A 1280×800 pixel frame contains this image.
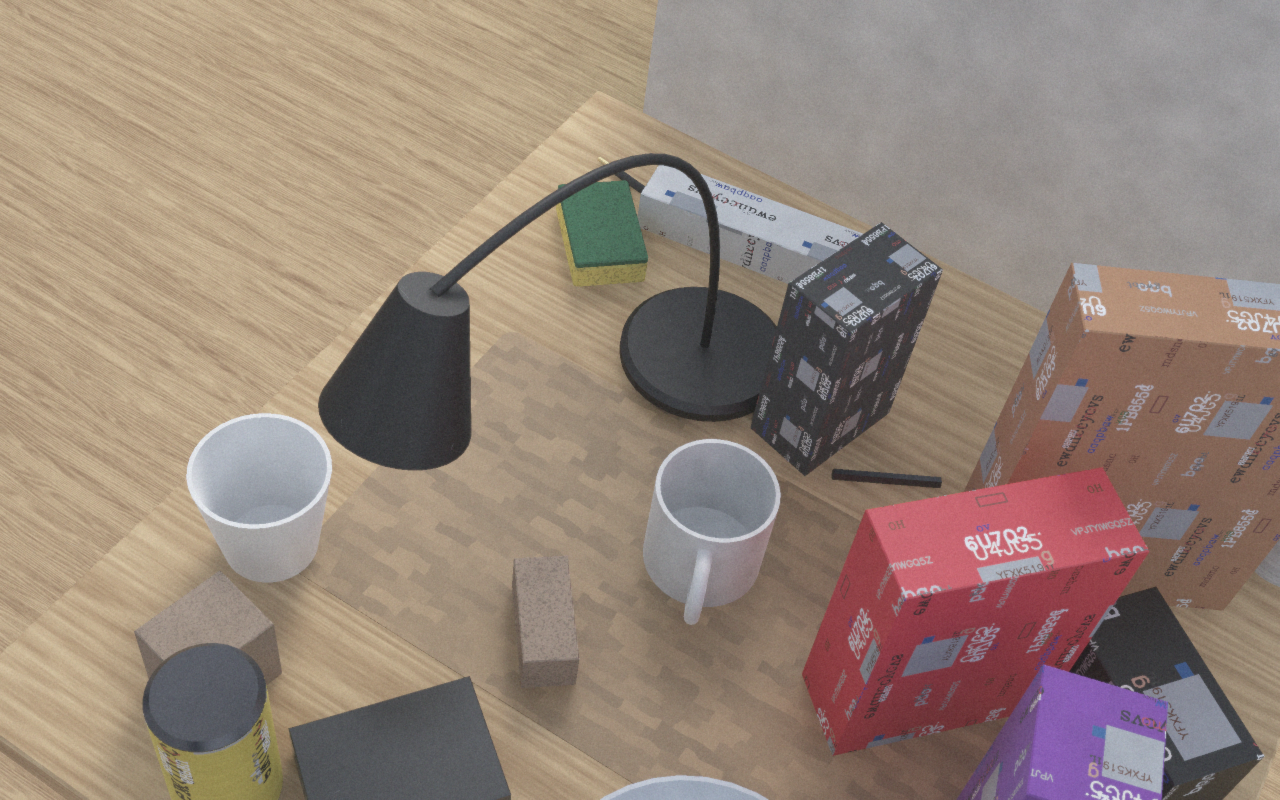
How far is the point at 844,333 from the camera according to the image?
1.00m

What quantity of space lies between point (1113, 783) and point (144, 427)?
1744 mm

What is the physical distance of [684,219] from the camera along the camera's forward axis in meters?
1.23

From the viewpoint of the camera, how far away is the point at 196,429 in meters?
2.23

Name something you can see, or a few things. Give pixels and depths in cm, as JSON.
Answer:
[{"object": "plug", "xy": [626, 177], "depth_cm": 128.5}, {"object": "can", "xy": [213, 725], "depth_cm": 81.8}]

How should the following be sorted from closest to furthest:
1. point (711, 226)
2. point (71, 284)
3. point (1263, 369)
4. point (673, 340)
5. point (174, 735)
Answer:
point (174, 735) → point (1263, 369) → point (711, 226) → point (673, 340) → point (71, 284)

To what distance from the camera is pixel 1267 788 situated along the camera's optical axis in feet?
6.71

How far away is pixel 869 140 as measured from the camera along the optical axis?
138.3 cm

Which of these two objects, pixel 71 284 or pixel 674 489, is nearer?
pixel 674 489

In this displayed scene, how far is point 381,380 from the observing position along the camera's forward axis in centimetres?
82.6

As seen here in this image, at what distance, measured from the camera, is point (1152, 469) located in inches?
37.50

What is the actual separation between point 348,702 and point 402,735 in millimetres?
63

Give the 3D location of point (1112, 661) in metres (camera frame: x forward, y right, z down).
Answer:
(0.954, 0.297, 0.164)

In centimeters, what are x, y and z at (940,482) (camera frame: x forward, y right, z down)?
(111.7, 22.1, 6.1)

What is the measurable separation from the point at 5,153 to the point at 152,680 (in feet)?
6.45

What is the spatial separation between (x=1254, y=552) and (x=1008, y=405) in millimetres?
204

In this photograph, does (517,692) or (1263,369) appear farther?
(517,692)

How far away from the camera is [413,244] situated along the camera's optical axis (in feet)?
8.22
